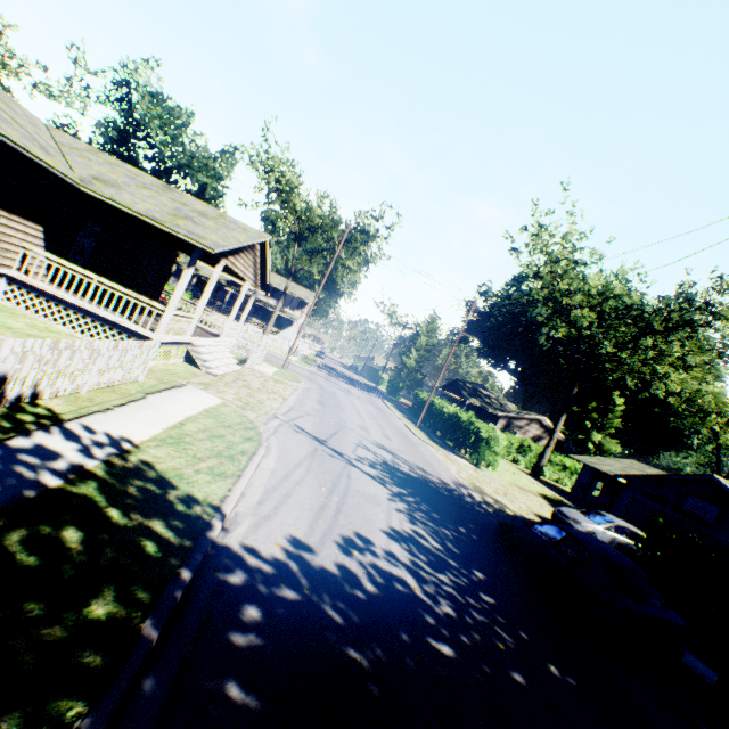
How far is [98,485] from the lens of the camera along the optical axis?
5129 mm

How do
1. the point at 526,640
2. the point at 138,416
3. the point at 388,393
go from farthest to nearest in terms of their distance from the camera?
the point at 388,393 > the point at 138,416 > the point at 526,640

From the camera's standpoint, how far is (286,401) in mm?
17000

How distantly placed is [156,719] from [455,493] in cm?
1307

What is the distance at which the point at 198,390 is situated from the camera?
12016mm

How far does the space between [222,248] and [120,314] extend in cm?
484

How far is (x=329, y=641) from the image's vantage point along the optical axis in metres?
4.46

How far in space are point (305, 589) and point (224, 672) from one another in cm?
174

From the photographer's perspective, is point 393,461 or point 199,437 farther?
point 393,461

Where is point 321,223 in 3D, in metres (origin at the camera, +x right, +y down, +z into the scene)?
(-4.89, -16.09, 41.69)

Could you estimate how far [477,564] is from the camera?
8828mm

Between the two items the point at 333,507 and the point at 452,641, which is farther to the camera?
the point at 333,507

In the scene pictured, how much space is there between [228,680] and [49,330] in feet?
39.8

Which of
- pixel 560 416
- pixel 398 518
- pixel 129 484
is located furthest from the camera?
pixel 560 416

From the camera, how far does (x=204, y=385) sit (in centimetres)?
1318

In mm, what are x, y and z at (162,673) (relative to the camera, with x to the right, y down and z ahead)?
(-1808, 2766, 3260)

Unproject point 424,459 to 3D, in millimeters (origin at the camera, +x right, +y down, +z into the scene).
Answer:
(3079, 4897, 18766)

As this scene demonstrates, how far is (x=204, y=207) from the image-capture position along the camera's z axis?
16.1 metres

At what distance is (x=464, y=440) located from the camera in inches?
1051

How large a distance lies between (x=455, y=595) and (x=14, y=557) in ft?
21.7

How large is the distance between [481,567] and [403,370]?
65.6 metres

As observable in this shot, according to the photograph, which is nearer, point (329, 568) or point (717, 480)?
point (329, 568)

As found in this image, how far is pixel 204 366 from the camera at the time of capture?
50.4 ft
